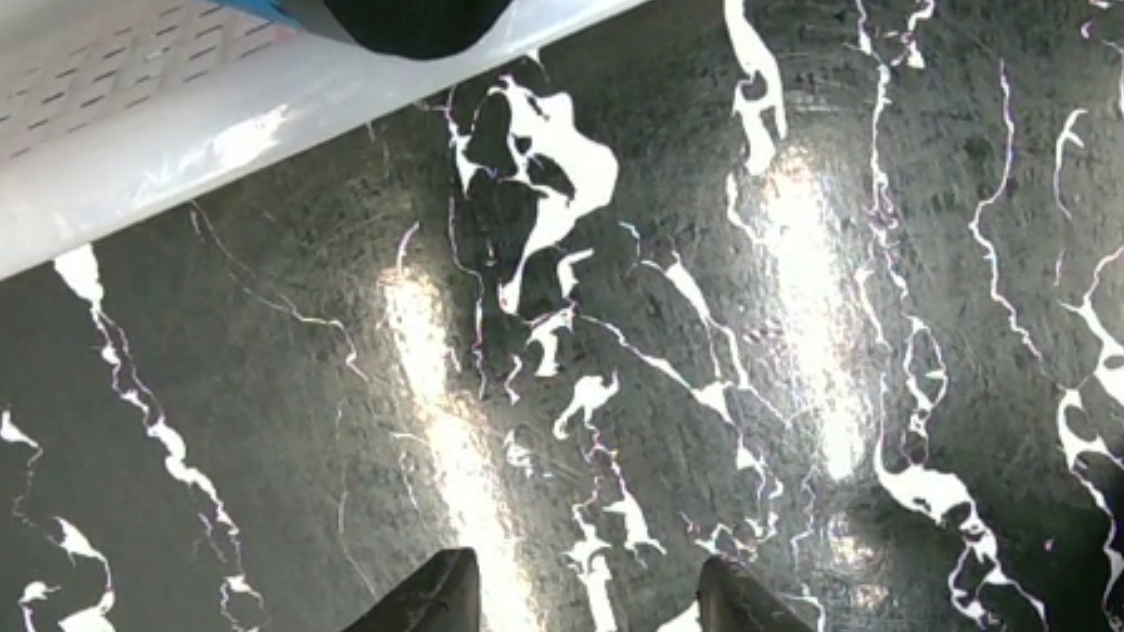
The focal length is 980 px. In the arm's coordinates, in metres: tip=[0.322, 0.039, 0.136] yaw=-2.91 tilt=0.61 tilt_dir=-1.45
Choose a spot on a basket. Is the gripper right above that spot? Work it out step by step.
Basket: at (6, 104)
Going straight down, the gripper lands at: (561, 409)
Error right in the image ≈ -0.109 m
Error up in the image ≈ 0.074 m
Image right, in the arm's axes = (cos(yaw), sin(yaw)) = (cos(-2.91), sin(-2.91)) = (-0.973, -0.230)
Image up, in the arm's axes = (-sin(yaw), cos(yaw)) = (0.230, -0.973)
Move = error right × image right + error up × image up = -0.109 × (-0.973, -0.230) + 0.074 × (0.230, -0.973) = (0.123, -0.047) m
Target = tip + move = (0.322, 0.039) + (0.123, -0.047) = (0.445, -0.008) m
Distance to move = √(0.123² + (-0.047)²) = 0.132 m
Lined up (within 0.02 m)? 0.132 ≥ 0.02, so no
